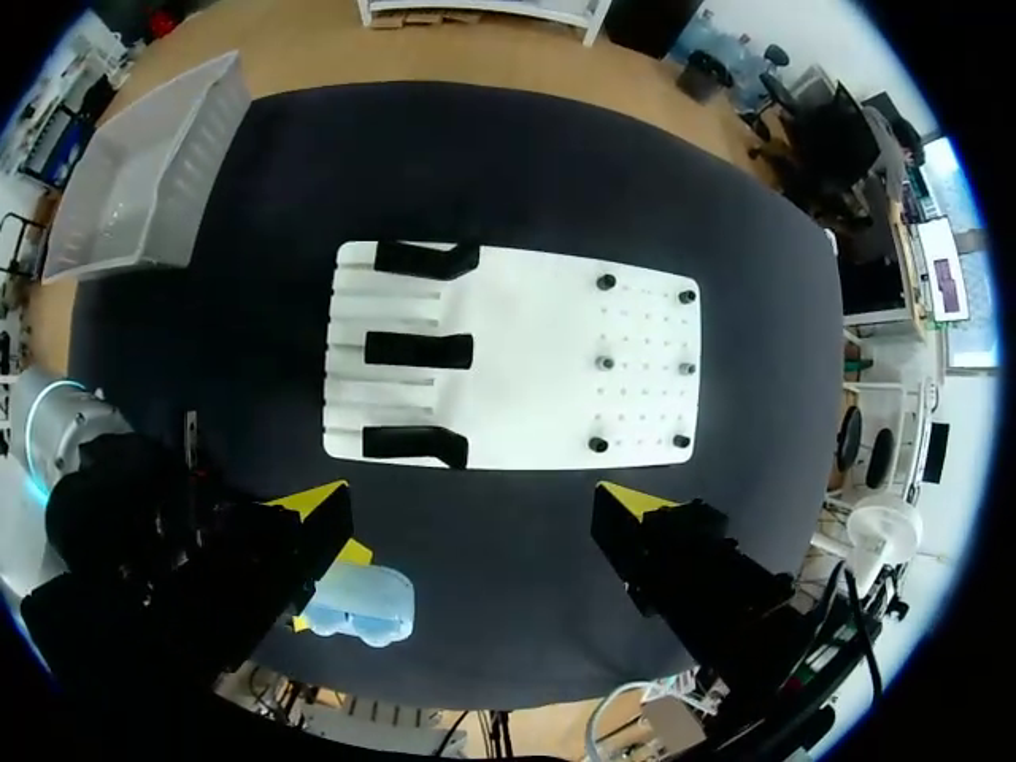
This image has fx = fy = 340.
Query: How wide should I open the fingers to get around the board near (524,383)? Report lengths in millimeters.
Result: 159 mm
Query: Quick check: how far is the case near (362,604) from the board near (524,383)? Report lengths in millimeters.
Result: 174 mm
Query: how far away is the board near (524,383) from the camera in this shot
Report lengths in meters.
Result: 0.232 m
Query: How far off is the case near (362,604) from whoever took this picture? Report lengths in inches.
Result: 3.5 in
